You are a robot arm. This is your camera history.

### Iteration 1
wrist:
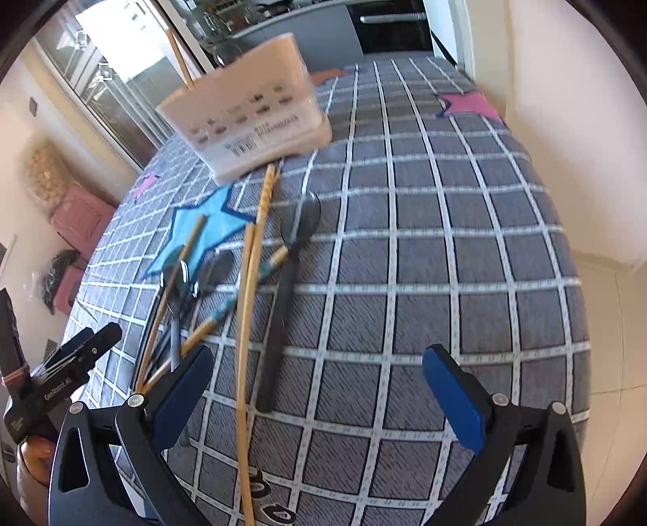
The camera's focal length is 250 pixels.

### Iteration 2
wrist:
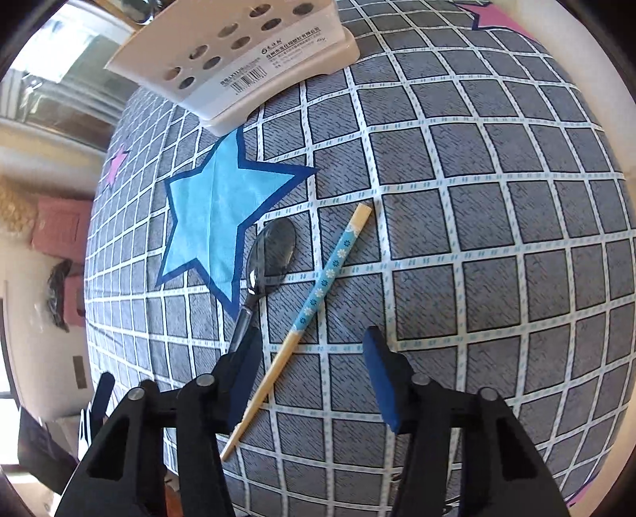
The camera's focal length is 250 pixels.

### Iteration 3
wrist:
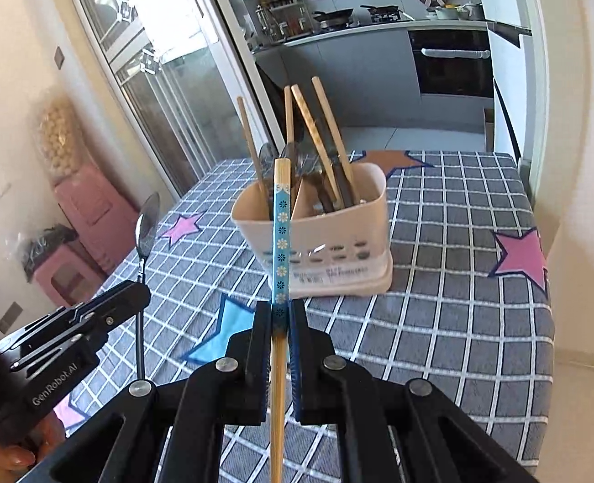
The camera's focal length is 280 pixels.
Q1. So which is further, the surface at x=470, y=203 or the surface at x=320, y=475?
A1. The surface at x=470, y=203.

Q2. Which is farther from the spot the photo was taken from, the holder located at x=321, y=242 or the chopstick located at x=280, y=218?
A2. The holder.

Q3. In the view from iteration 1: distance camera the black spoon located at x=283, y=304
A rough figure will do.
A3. 17 centimeters.

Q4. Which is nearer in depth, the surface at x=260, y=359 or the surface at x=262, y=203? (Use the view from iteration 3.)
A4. The surface at x=260, y=359.

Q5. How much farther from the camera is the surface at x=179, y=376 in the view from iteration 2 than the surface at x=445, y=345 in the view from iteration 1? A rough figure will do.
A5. 6 centimeters.

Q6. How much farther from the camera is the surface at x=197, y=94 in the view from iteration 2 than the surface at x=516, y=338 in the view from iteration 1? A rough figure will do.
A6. 3 centimeters.

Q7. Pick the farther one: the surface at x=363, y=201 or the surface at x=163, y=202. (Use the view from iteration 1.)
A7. The surface at x=163, y=202.

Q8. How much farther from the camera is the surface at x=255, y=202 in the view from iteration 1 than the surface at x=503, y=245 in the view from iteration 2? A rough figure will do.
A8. 14 centimeters.

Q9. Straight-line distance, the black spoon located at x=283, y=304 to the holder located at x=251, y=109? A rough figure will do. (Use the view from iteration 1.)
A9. 19 centimeters.

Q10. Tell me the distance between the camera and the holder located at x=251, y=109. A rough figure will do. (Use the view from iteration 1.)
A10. 20 centimeters.

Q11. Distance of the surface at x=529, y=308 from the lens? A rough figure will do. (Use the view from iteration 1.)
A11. 11 centimeters.

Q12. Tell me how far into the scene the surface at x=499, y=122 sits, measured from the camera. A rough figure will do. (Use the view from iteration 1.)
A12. 18 centimeters.

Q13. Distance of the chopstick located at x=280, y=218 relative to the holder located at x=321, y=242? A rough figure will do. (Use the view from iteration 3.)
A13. 15 centimeters.

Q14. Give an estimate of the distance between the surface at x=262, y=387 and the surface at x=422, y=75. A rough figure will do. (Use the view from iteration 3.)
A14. 200 centimeters.

